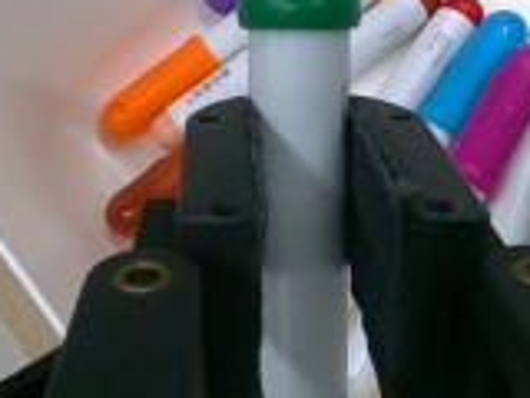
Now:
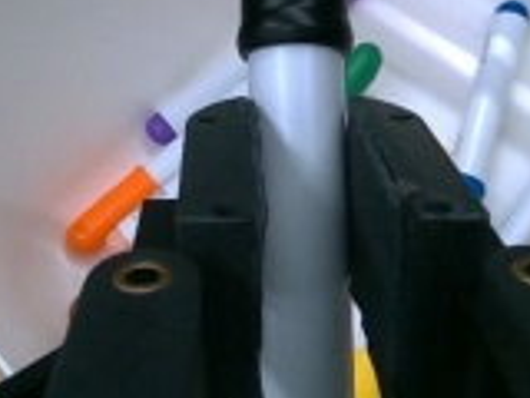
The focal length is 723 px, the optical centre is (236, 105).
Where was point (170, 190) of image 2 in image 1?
[232, 71]
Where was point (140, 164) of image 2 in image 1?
[196, 34]
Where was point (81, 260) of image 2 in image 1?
[120, 148]
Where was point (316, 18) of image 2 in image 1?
moved
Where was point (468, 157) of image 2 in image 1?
out of view
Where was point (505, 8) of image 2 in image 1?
out of view
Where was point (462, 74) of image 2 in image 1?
out of view
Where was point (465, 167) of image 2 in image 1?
out of view
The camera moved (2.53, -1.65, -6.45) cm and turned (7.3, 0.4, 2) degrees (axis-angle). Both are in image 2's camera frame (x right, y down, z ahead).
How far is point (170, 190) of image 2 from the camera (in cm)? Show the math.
Match in image 1: (232, 71)
Lens distortion: small
Without the rotation = (232, 71) rotated by (-7.3, -0.4, -2) degrees = (227, 163)
Shift in x = 227 - 170 = 57 px
Pixels from centre = 227 - 236 = -9 px
Depth = (focal length * move right - pixels from centre * move ahead) / shift = (723 * 2.53 - (-9) * (-6.45)) / 57 = (1829.19 - 58.05) / 57 = 1771.14 / 57 = 31.1 cm
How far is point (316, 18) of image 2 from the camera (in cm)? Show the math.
Match in image 1: it moved, so can't triangulate
Depth ~ 9.5 cm
